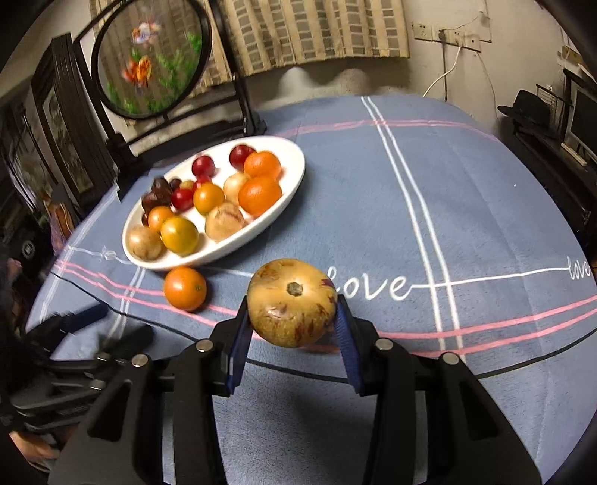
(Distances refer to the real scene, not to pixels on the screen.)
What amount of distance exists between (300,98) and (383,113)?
0.69 m

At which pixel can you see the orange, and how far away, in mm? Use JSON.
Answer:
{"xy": [185, 288], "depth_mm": 167}

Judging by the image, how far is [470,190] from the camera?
0.19m

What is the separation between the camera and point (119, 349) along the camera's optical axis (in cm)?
9.8

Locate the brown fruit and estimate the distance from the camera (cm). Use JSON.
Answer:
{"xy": [292, 302], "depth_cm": 9.8}

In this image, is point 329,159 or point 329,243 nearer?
point 329,243

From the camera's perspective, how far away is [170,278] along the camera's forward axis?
0.17 m

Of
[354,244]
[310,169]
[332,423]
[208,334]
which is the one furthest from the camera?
[310,169]

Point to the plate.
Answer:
[291, 175]

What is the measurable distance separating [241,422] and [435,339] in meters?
0.14

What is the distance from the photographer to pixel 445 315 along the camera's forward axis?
130 mm

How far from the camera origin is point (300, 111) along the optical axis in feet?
1.44

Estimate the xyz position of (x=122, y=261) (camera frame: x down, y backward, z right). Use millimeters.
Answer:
(25, -257, -246)

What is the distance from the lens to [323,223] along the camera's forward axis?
0.703 feet

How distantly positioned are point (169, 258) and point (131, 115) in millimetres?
377

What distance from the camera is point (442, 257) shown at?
0.16m

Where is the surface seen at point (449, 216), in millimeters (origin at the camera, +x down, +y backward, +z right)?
(-25, -177, 143)

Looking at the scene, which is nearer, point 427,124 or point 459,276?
point 459,276

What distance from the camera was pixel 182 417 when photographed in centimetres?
4.2

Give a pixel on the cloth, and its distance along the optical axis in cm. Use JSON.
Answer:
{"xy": [485, 224], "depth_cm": 15.8}
